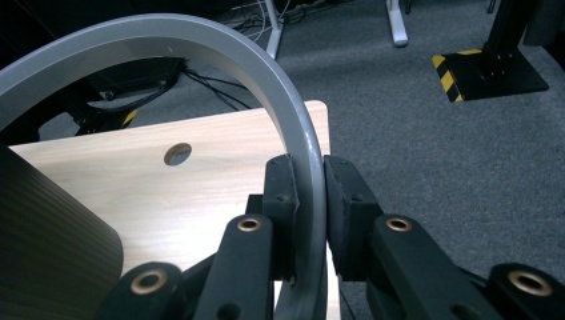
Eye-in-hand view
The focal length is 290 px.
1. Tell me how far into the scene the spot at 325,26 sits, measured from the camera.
About 6.2 ft.
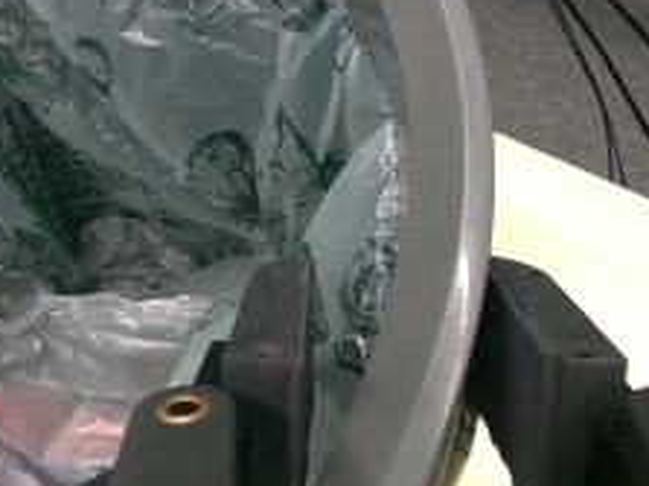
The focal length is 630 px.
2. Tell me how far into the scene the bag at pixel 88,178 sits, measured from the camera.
About 0.9 ft.
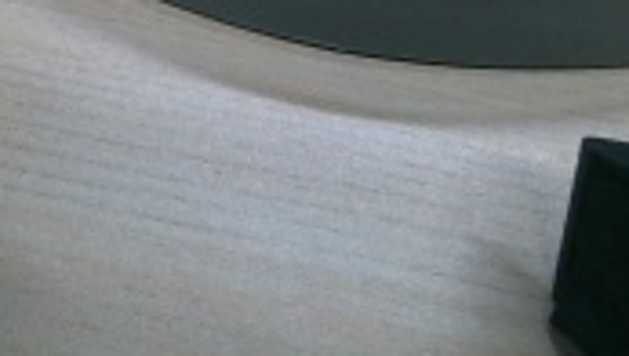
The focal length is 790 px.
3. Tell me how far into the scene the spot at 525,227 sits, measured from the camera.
About 0.4 ft.
